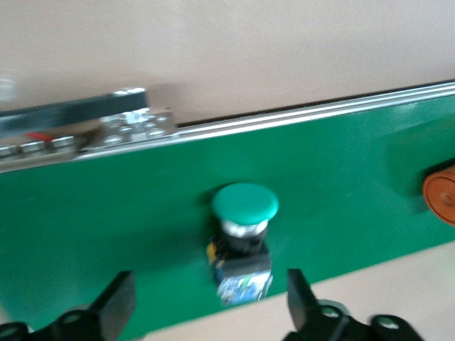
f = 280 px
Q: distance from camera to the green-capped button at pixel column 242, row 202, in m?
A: ~0.171 metres
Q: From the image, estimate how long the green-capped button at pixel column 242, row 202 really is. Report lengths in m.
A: ~0.042 metres
